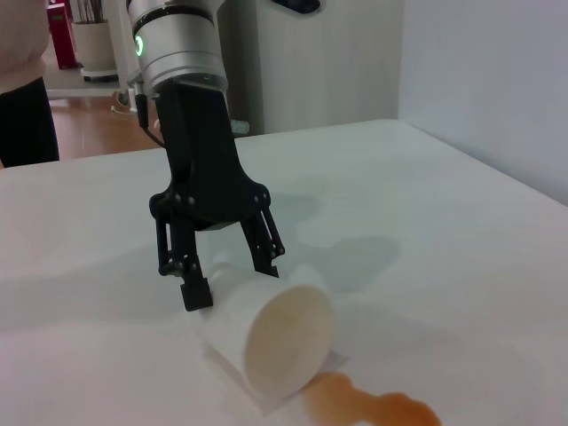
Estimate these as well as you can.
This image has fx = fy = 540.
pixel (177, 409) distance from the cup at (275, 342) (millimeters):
74
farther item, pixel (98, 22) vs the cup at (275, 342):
pixel (98, 22)
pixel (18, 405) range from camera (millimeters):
326
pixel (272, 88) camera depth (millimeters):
1618
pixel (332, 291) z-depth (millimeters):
429
